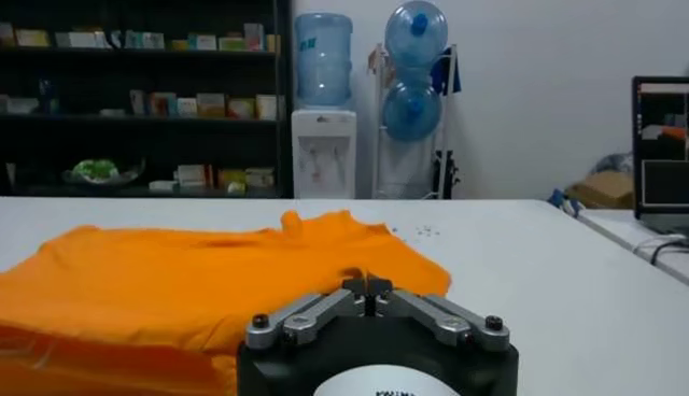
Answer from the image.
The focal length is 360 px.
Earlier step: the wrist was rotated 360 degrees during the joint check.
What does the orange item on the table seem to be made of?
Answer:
Fabric
Between the shirt at <194, 280> and pixel <267, 183>, which is at greater depth?
Answer:
Pixel <267, 183>
What's the depth of pixel <9, 269> in this frame? Give it in centimetres.
Answer:
About 44 cm
how far away is pixel <404, 100> from the camera in this shot
Give it in centimetres.
Answer:
About 153 cm
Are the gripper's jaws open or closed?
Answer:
Closed or nearly closed
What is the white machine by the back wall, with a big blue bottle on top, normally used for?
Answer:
Dispensing drinking water
Distance of the shirt at <194, 280> relative to pixel <109, 183>? Give it in centimetres.
Answer:
About 171 cm
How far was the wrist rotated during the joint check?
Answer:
360 degrees
